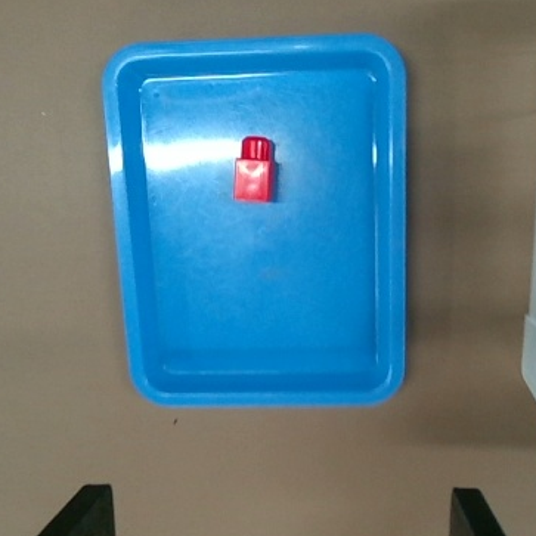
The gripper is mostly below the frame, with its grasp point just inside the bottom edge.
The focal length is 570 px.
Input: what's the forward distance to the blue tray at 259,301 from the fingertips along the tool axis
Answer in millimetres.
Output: 402 millimetres.
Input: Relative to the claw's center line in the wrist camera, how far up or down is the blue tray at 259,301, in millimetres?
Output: Up: 30 millimetres.
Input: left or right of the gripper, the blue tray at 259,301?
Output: Left.
